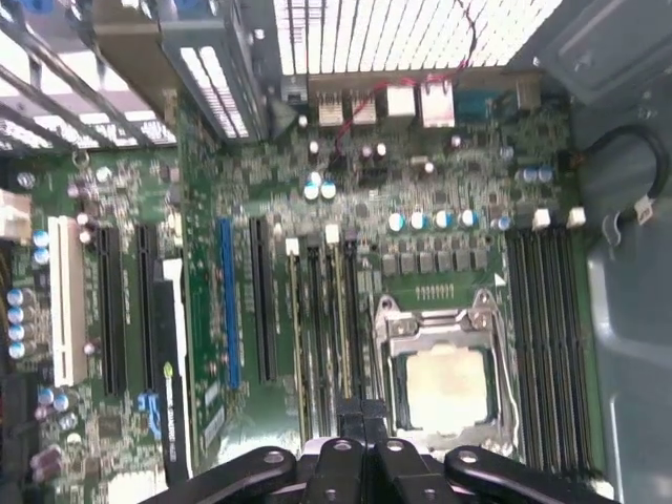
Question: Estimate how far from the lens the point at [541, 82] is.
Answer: roughly 222 mm

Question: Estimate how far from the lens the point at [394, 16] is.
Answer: roughly 161 mm

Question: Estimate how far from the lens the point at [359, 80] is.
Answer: roughly 207 mm

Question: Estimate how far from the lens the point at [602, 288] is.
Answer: roughly 236 mm

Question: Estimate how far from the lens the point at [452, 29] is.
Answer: roughly 172 mm

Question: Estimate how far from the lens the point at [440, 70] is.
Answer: roughly 206 mm

